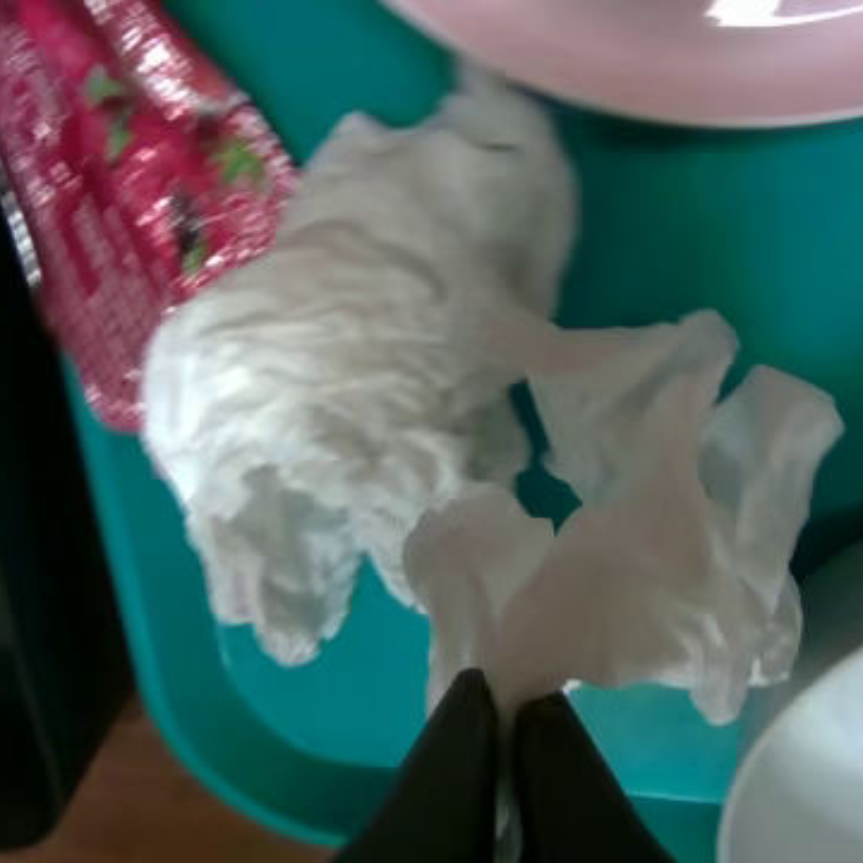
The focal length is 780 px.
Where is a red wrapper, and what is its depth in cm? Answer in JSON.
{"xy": [140, 169], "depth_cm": 13.9}
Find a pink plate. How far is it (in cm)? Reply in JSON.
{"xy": [679, 61], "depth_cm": 12.1}
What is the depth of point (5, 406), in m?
0.159
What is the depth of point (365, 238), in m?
0.131
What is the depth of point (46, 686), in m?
0.173
